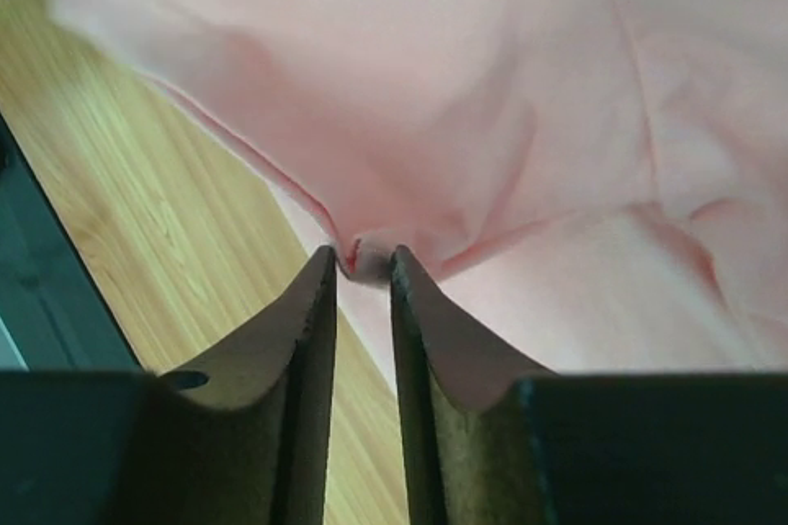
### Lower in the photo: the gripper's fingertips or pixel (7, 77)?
the gripper's fingertips

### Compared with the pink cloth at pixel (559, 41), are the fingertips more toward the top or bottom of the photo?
bottom

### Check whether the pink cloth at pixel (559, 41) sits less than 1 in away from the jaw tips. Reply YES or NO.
NO

